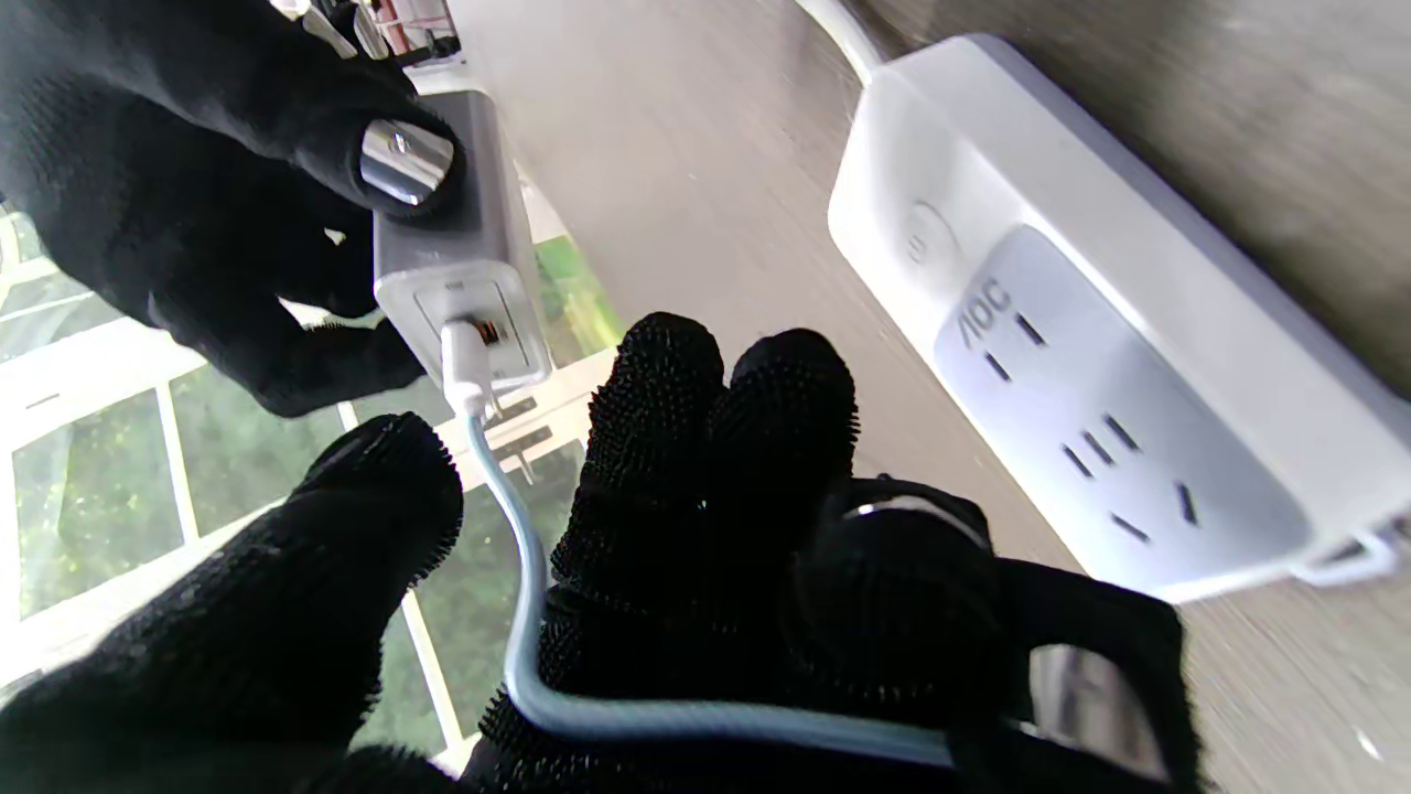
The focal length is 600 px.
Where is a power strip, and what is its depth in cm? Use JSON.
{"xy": [1197, 433], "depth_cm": 8.8}
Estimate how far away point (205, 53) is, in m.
0.100
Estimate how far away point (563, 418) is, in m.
0.615
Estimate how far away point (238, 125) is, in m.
0.108
